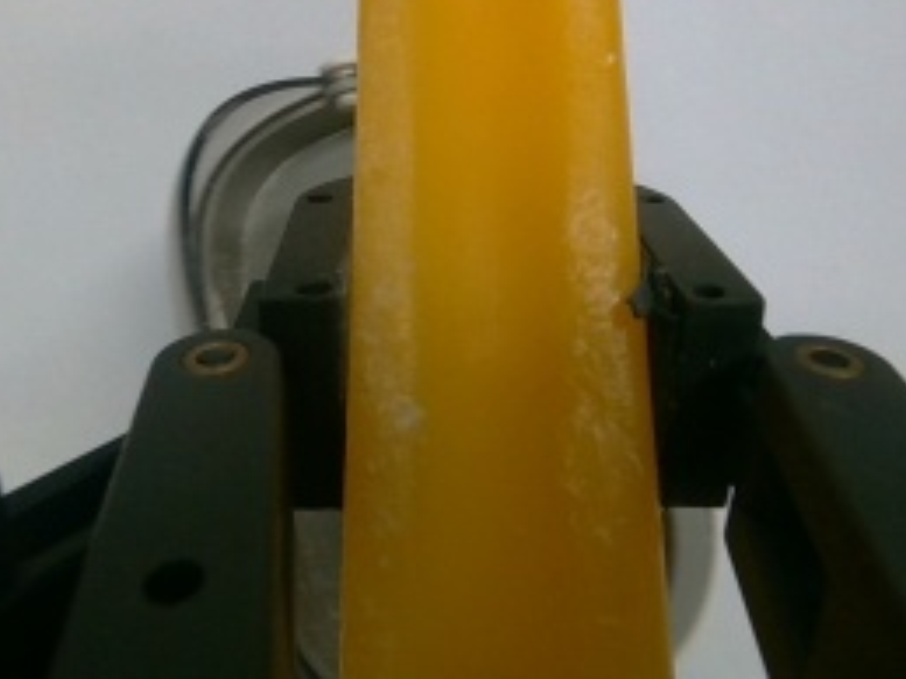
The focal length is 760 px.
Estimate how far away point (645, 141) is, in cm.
20.7
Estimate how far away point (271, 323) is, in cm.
8.2
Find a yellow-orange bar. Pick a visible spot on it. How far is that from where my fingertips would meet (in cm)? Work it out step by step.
Where the fingertips would meet: at (464, 226), depth ≈ 10.8 cm
Yellow-orange bar: at (498, 512), depth ≈ 7.5 cm
Ahead = object depth - fingertip depth = 7.5 - 10.8 = -3.3 cm
Right of the fingertips ≈ 0.2 cm
Down from the fingertips ≈ 3.0 cm
Distance = √(ahead² + right² + down²) = √((-3.3)² + 0.2² + 3.0²) = 4.5 cm
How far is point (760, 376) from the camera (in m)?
0.077
